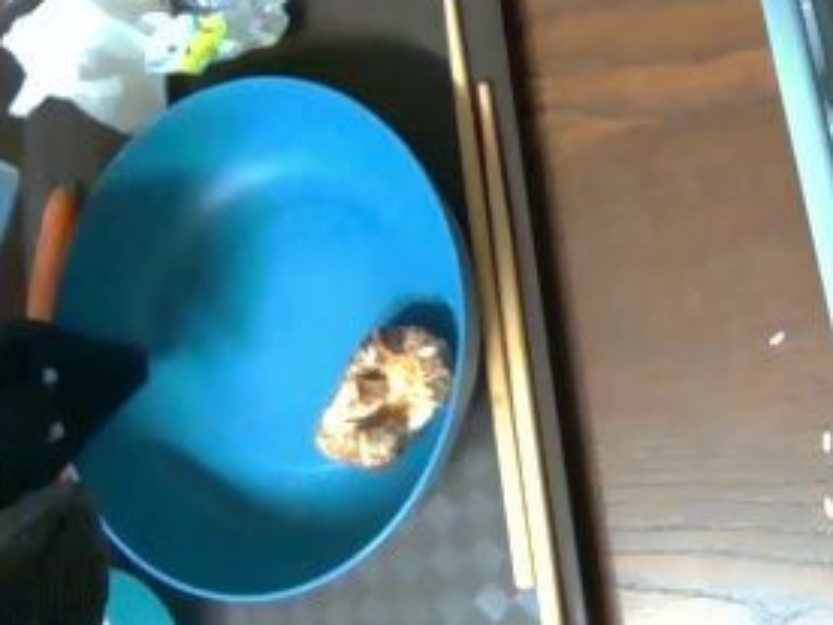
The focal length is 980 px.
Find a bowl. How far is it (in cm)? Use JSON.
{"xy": [270, 240], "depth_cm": 43.6}
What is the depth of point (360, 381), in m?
0.383
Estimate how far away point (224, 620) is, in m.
0.420
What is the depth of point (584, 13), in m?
0.399
